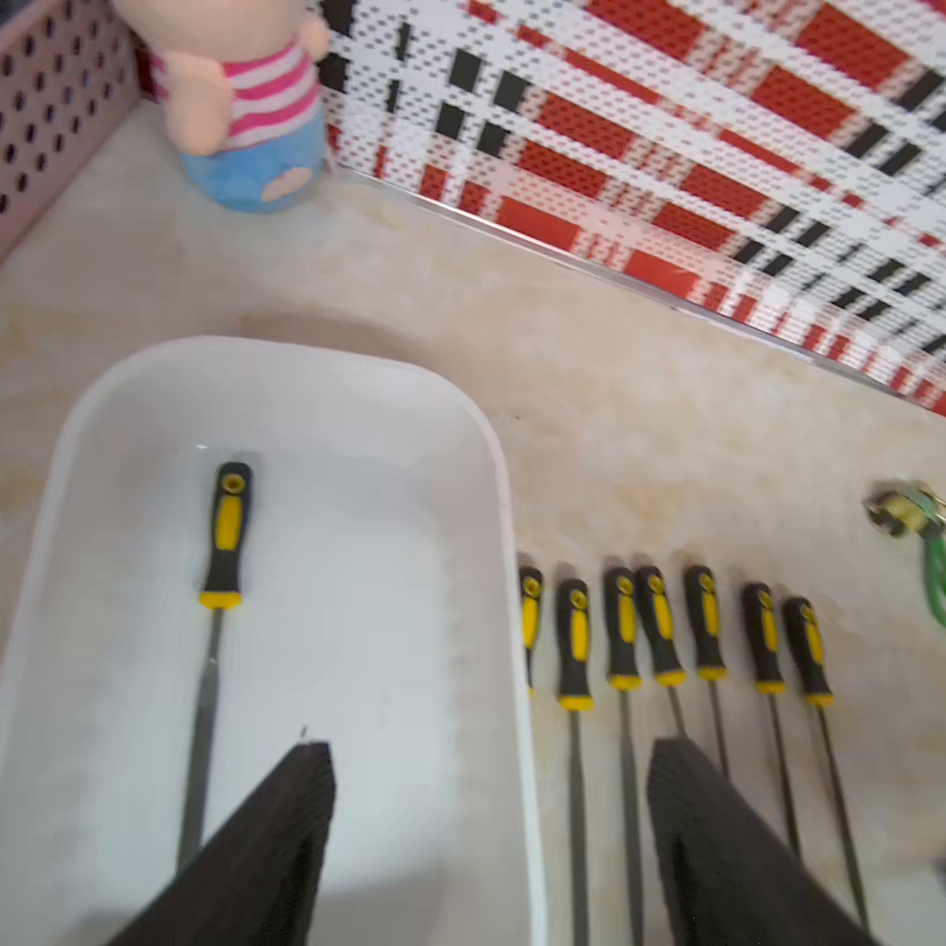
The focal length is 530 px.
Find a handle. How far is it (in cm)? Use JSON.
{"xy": [232, 481], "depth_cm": 24.6}
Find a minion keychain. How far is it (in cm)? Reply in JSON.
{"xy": [904, 510], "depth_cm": 40.8}
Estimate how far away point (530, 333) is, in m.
0.366
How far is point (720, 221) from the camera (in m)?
0.420
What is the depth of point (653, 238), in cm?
43.8
